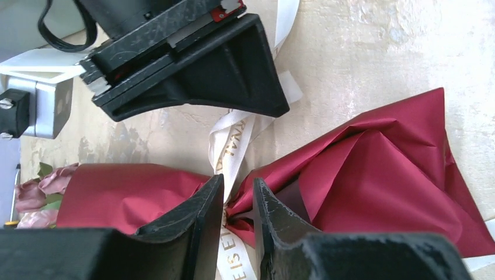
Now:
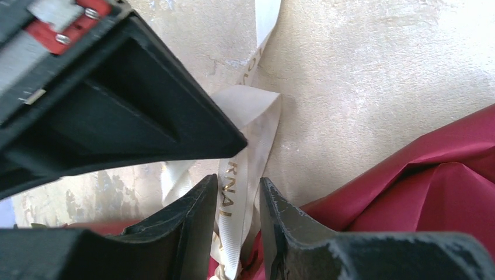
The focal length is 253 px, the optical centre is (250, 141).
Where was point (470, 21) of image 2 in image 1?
[404, 54]
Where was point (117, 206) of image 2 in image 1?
[128, 154]
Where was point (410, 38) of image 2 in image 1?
[370, 58]
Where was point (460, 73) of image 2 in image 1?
[395, 84]
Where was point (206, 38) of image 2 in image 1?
hidden
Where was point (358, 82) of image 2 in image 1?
[334, 80]
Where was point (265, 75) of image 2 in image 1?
hidden
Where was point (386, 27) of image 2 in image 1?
[356, 48]
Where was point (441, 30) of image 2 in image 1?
[388, 56]
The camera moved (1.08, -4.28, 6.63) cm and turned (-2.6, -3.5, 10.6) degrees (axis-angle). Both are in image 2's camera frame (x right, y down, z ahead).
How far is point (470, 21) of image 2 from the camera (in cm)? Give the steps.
In image 1: (404, 54)
Lens distortion: small
Corrected for the turn = (404, 54) rotated by (2.6, 3.5, -10.6) degrees = (408, 7)
Parallax in x = 408 - 470 = -62 px
Pixels from centre = 408 - 250 = 158 px
Depth = (focal length * move right - pixels from centre * move ahead) / parallax = (253 * 1.08 - 158 * 6.63) / (-62) = (273.24 - 1047.54) / (-62) = -774.3 / (-62) = 12.5 cm
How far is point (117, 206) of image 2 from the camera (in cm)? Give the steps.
In image 1: (128, 154)
Lens distortion: small
Corrected for the turn = (128, 154) rotated by (2.6, 3.5, -10.6) degrees = (150, 163)
Parallax in y = 163 - 206 = -43 px
Pixels from centre = 163 - 141 = 22 px
Depth = (focal length * move down - pixels from centre * move ahead) / parallax = (253 * (-4.28) - 22 * 6.63) / (-43) = (-1082.84 - 145.86) / (-43) = -1228.7 / (-43) = 28.6 cm
